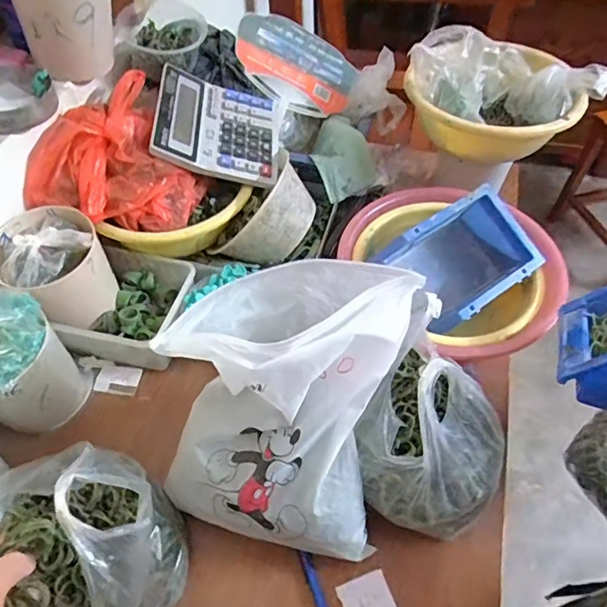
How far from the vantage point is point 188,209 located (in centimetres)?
61.9

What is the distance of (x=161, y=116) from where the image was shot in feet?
2.02

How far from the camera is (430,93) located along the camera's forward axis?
0.65 meters

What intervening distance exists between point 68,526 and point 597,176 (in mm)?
2344

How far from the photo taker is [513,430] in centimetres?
141.4

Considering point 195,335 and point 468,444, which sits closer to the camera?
point 195,335

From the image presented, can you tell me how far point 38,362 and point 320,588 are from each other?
0.36 m

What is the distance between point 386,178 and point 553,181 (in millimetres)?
1583

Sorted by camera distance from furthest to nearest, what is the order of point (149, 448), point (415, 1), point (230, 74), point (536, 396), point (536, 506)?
point (415, 1) → point (536, 396) → point (536, 506) → point (230, 74) → point (149, 448)

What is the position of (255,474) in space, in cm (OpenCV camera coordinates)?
(-4.1, 14.6, 42.4)

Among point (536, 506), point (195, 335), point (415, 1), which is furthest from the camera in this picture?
point (415, 1)

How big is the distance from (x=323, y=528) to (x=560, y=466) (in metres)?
1.14

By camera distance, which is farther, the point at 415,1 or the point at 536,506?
the point at 415,1

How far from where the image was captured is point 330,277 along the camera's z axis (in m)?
0.43

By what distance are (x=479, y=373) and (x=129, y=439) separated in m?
0.46

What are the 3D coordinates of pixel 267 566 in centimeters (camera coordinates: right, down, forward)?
(-3.5, 25.6, 48.4)

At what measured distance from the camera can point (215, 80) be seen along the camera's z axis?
70.8 centimetres

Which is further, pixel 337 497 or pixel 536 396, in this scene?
pixel 536 396

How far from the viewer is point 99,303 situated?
0.61 m

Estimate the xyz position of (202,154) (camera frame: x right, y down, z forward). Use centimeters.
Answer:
(-12.8, -18.9, 63.0)

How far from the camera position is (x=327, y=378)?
1.340 feet

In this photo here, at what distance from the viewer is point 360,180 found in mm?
728
